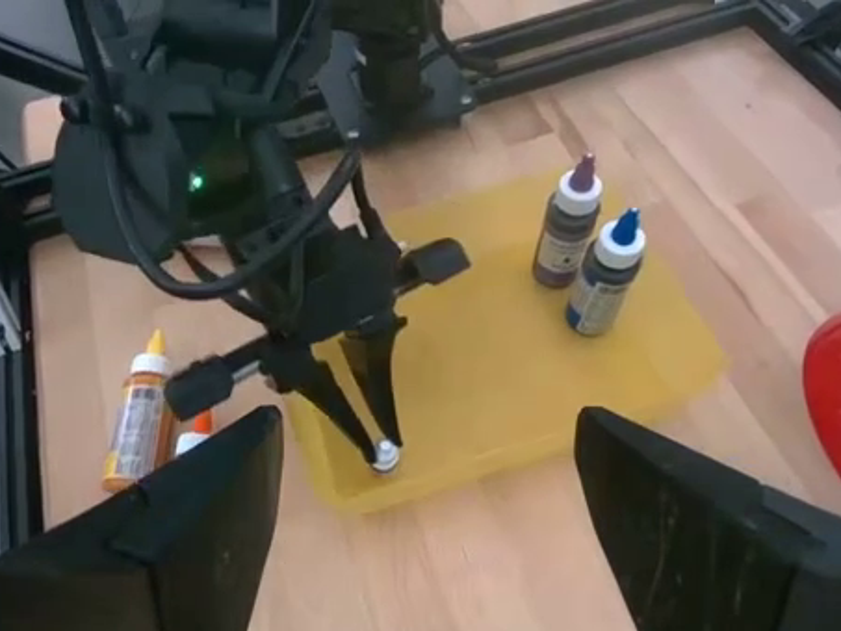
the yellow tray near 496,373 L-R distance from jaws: 6.7 cm right
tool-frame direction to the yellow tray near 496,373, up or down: down
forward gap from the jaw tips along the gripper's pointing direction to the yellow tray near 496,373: 29.5 cm
